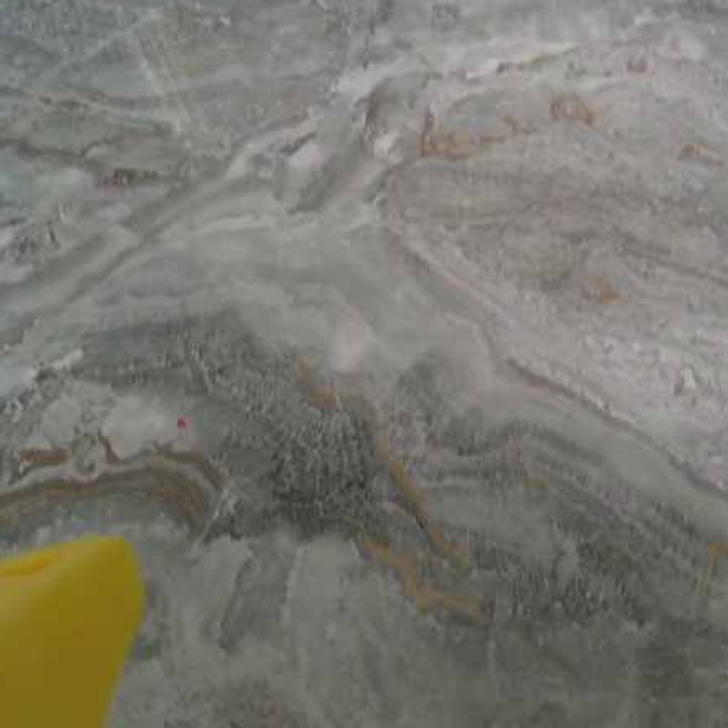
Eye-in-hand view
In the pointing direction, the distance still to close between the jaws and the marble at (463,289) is 9 cm.
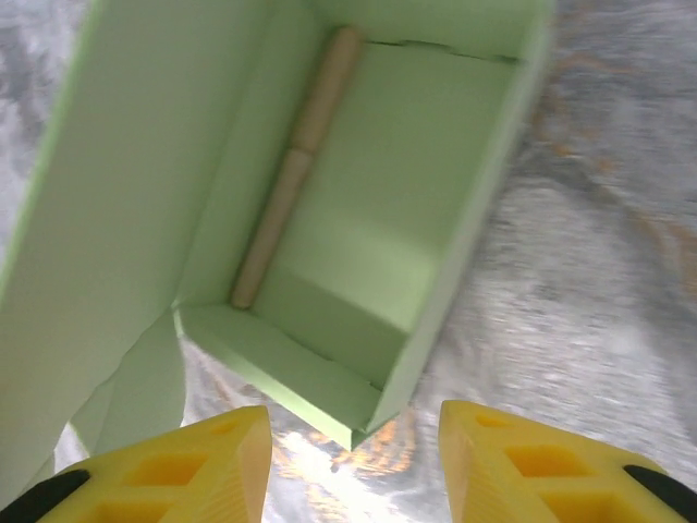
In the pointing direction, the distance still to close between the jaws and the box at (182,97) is 7 cm.
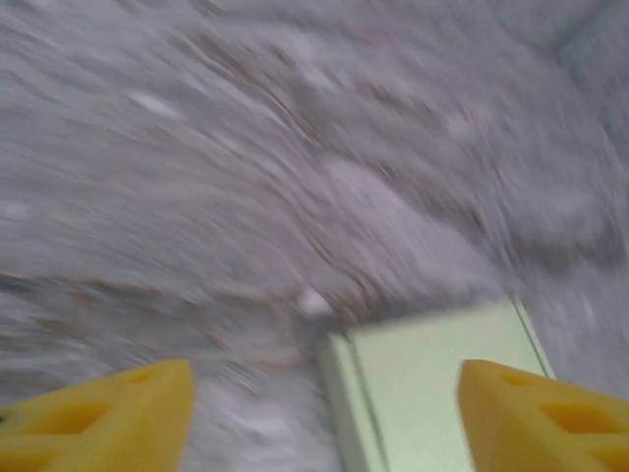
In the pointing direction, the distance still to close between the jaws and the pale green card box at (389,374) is 9 cm.
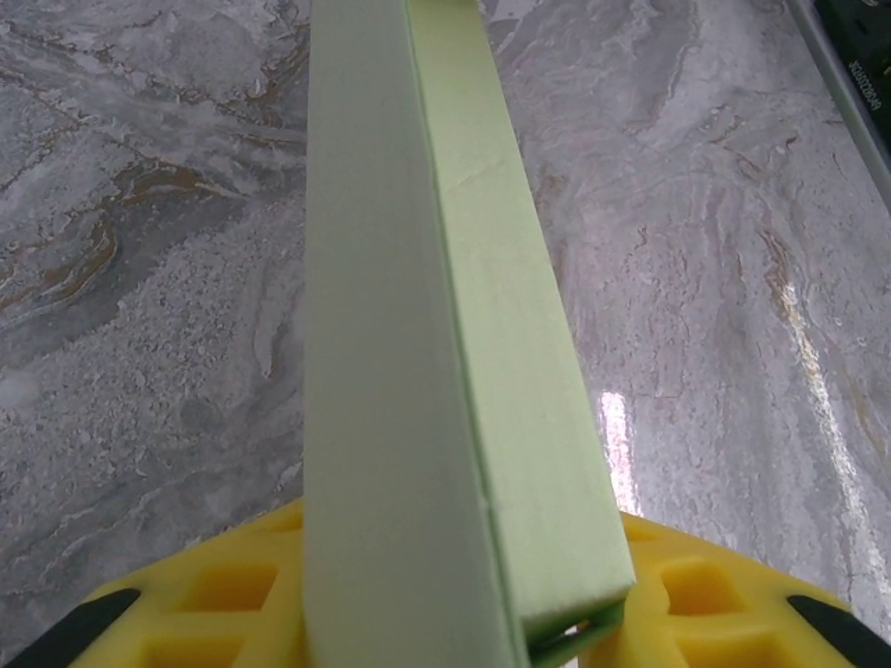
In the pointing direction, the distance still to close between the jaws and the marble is 19 cm.
